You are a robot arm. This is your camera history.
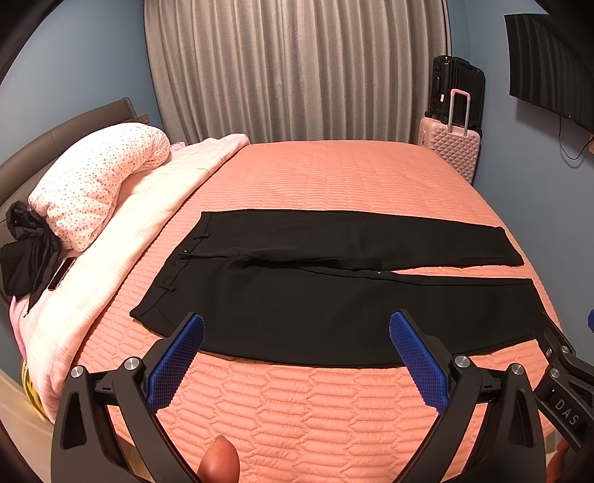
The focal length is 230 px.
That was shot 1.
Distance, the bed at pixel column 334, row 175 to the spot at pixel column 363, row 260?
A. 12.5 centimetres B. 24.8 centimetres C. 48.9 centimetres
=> C.
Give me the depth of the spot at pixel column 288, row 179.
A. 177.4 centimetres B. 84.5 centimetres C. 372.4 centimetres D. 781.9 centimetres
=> B.
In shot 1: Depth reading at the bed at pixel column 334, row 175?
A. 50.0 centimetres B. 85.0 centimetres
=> B.
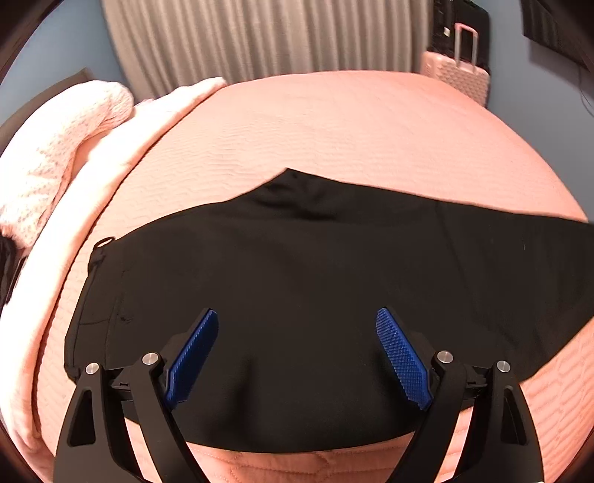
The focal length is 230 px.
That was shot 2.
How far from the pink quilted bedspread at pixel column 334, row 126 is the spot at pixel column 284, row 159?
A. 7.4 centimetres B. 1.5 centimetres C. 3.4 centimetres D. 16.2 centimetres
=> D.
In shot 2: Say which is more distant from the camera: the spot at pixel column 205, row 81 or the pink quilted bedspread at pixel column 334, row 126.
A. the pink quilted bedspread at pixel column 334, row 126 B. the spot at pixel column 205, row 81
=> B.
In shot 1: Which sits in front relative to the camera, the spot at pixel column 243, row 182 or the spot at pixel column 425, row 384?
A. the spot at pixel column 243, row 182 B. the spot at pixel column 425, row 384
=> B.
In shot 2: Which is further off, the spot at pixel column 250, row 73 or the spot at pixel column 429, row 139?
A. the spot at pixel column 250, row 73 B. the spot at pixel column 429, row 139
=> A.
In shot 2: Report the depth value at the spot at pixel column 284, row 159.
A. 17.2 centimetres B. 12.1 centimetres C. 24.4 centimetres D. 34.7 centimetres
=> D.
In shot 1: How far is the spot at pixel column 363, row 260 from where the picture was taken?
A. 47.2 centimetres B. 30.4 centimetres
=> A.
